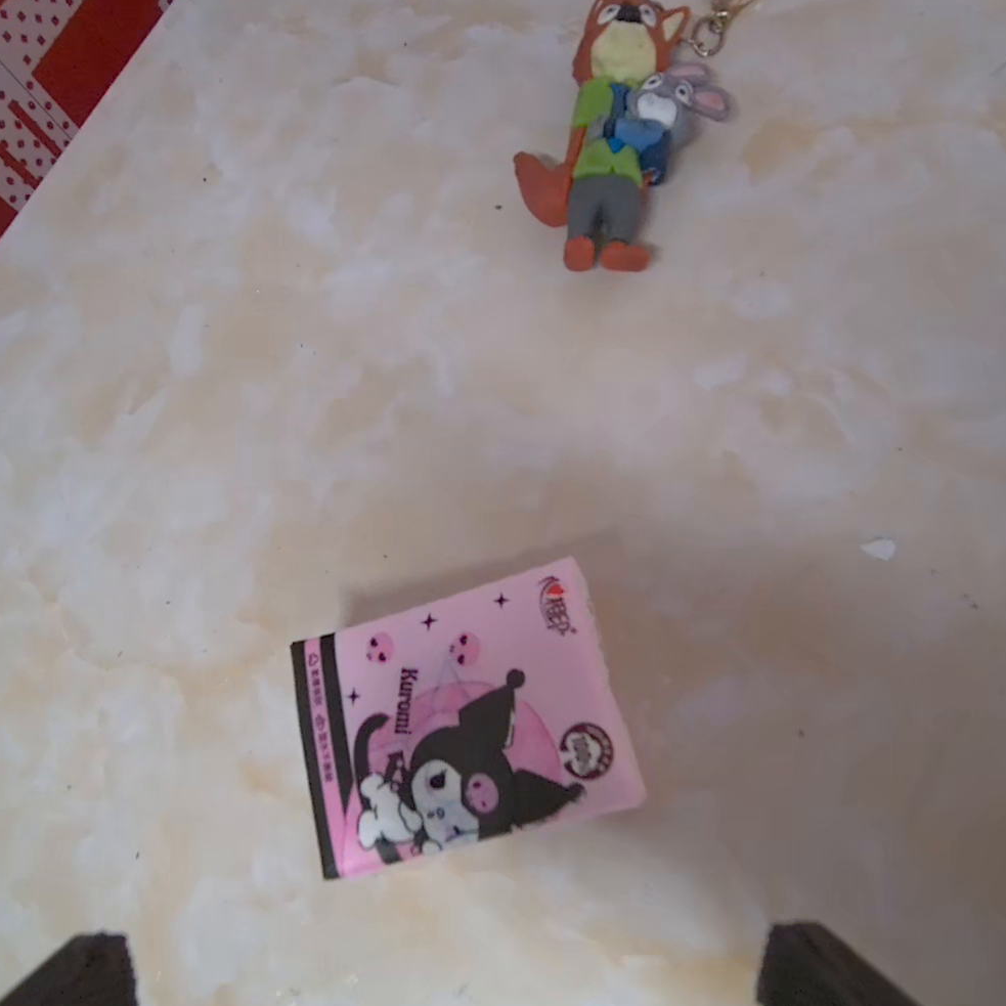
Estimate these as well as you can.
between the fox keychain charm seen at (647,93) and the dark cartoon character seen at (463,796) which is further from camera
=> the fox keychain charm
